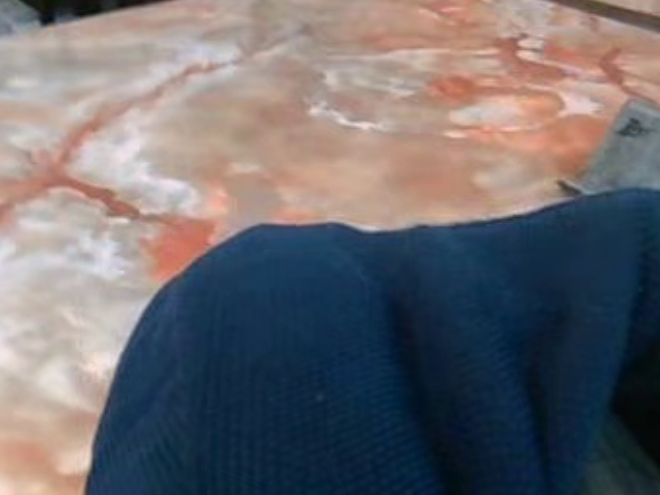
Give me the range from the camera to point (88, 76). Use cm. Around 59.7 cm.
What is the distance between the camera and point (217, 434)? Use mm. I'd estimate 64 mm.
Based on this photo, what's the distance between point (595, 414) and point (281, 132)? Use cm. Just about 45.7 cm.
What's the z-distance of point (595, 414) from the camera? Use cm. 6.5 cm, roughly.
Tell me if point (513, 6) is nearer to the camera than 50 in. yep
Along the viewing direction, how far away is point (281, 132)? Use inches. I'd estimate 20.1 in.
